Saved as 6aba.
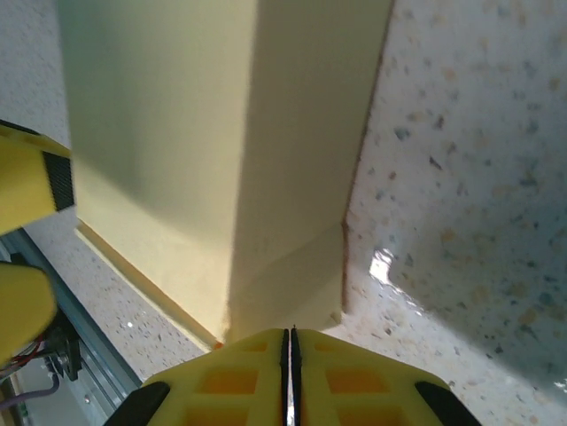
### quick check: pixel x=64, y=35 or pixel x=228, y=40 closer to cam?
Between pixel x=64, y=35 and pixel x=228, y=40, the one closer to the camera is pixel x=228, y=40.

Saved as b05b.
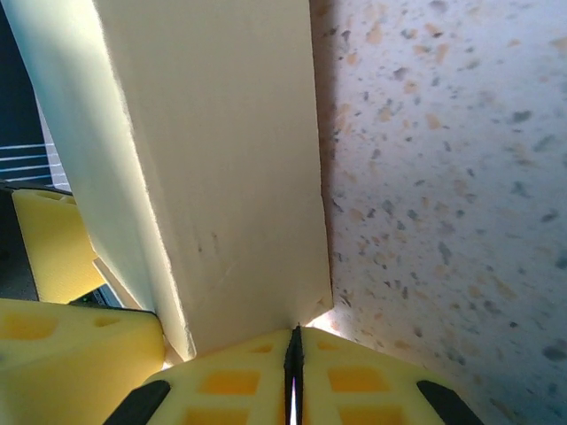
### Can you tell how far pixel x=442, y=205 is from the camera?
Pixel x=442, y=205 has a depth from the camera of 67 millimeters.

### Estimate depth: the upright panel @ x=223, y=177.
The z-distance from the camera to the upright panel @ x=223, y=177 is 73 millimeters.

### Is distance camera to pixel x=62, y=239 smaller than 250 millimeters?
Yes

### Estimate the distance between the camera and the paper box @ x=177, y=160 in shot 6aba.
The camera sees the paper box @ x=177, y=160 in shot 6aba at a depth of 92 millimeters.

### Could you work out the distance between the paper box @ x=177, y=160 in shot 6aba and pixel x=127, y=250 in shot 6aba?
In the real scene, the paper box @ x=177, y=160 in shot 6aba and pixel x=127, y=250 in shot 6aba are separated by 52 millimeters, point to point.

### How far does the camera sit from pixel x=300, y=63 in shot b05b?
The camera depth at pixel x=300, y=63 in shot b05b is 77 millimeters.

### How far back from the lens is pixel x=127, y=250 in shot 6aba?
From the lens, pixel x=127, y=250 in shot 6aba is about 126 millimeters away.

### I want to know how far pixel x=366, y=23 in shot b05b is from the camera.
As far as I can tell, pixel x=366, y=23 in shot b05b is 71 millimeters from the camera.

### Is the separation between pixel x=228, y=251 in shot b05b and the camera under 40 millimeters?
No

